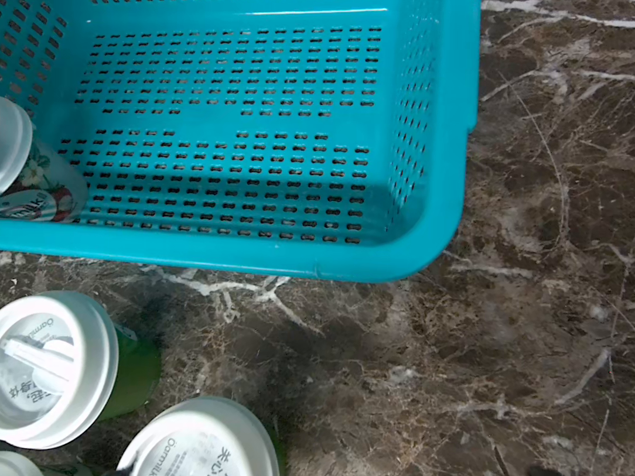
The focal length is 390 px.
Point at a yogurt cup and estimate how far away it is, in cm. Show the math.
Location: (60, 369)
Edges: (22, 298), (87, 428)
Apparent span = sqrt((87 - 22)^2 + (428 - 298)^2) = 145 px
Real span: about 6.9 cm
Depth = focal length * real span / apparent span = 390 * 6.9 / 145 = 18.6 cm
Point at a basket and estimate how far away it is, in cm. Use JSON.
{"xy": [235, 52], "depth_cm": 32.0}
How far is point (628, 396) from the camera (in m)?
0.21
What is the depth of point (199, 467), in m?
0.17
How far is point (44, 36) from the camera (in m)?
0.32
